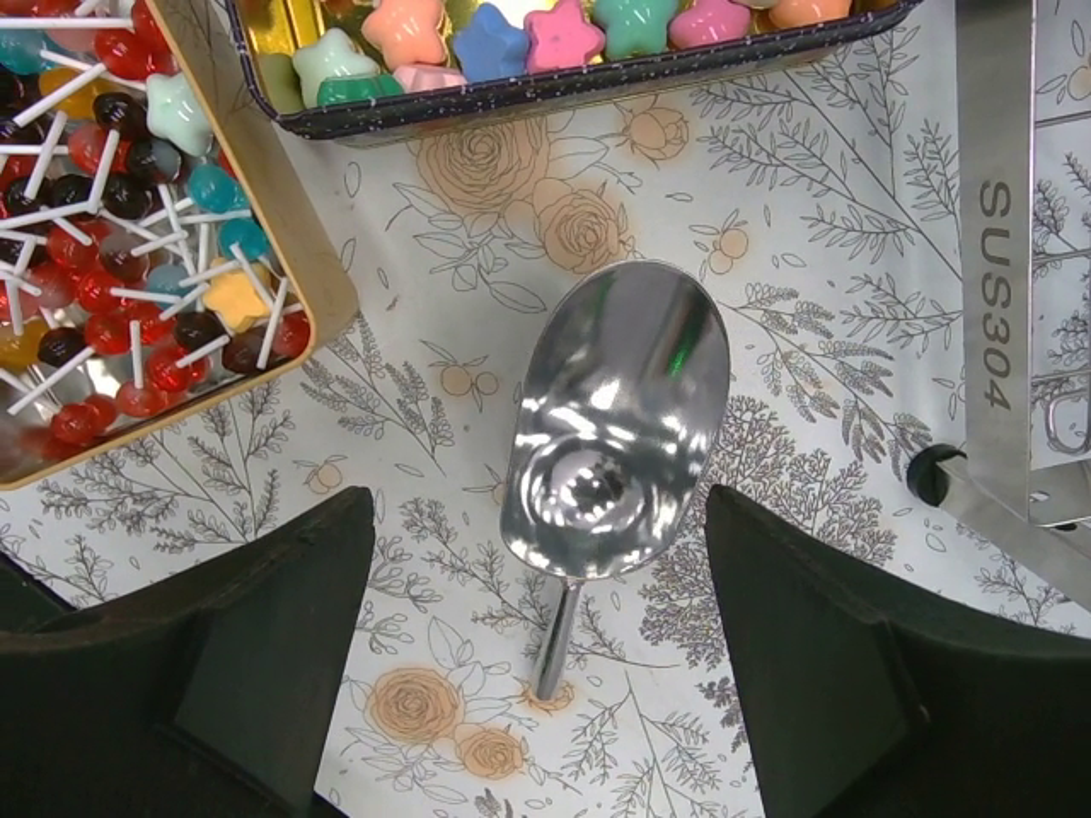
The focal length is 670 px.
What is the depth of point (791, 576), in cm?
9.7
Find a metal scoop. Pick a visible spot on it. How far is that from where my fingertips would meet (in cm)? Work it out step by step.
Where the fingertips would meet: pixel (539, 502), depth ≈ 14.9 cm
Metal scoop: pixel (623, 408), depth ≈ 17.0 cm
Forward = object depth - fingertip depth = 17.0 - 14.9 = 2.1 cm
Right of the fingertips ≈ 2.1 cm
Down from the fingertips ≈ -2.1 cm
Straight-line distance = √(forward² + right² + down²) = √(2.1² + 2.1² + (-2.1)²) = 3.6 cm
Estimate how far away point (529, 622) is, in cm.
26.9
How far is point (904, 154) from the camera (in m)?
0.221
